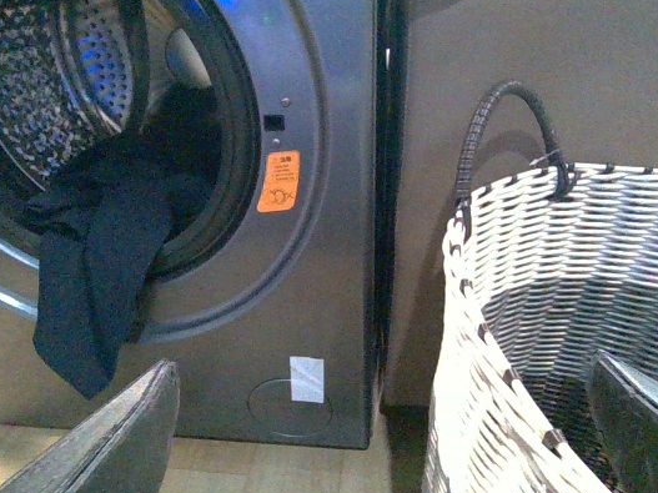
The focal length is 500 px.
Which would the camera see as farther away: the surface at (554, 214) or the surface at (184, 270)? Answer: the surface at (184, 270)
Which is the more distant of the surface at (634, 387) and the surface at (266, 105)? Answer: the surface at (266, 105)
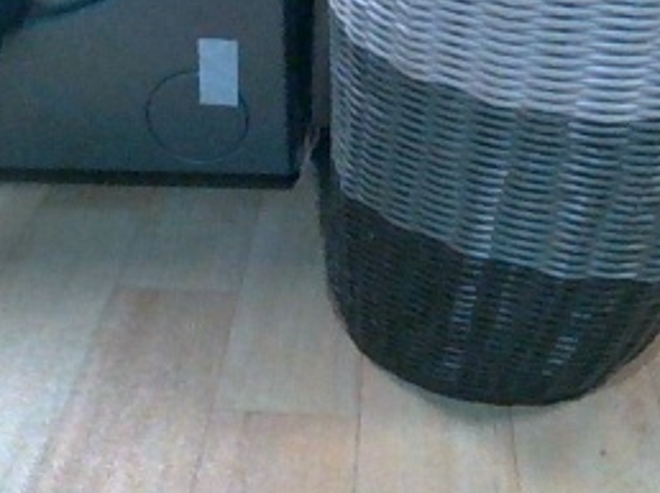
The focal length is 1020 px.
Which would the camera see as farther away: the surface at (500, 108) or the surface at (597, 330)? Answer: the surface at (597, 330)
